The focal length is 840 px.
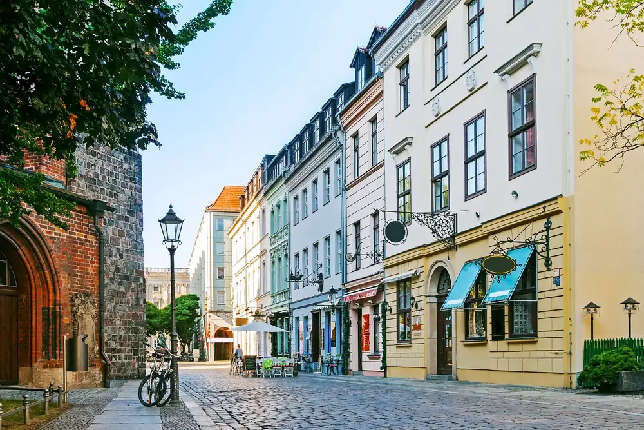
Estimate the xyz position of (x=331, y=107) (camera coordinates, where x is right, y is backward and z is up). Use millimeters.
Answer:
(463, -38969, 4954)

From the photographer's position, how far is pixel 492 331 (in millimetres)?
20750

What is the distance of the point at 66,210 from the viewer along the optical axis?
45.6 ft

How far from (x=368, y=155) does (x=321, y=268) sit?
30.5ft

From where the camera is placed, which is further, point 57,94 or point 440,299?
point 440,299

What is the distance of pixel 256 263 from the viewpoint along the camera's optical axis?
193 feet

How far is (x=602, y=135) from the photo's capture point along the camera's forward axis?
18.0m

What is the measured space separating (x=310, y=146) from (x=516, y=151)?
23.4 meters

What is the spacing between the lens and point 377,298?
101 ft

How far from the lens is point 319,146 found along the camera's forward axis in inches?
1545

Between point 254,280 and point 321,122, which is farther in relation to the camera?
point 254,280

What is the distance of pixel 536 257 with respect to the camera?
18.8 m

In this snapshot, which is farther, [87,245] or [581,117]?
[87,245]

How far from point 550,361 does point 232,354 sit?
6280 cm

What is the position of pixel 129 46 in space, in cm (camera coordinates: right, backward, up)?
(-190, -829, 166)

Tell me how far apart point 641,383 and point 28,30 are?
12.4 meters

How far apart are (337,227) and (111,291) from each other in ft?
41.3

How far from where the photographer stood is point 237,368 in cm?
3866

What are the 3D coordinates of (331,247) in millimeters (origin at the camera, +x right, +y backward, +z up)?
(422, -37969, -1483)

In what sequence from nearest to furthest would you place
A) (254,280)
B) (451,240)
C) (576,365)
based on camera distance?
(576,365) < (451,240) < (254,280)

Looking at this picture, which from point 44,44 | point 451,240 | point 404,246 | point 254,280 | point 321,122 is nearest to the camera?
point 44,44

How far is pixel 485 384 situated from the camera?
67.1ft

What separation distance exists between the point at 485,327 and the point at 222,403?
25.1ft
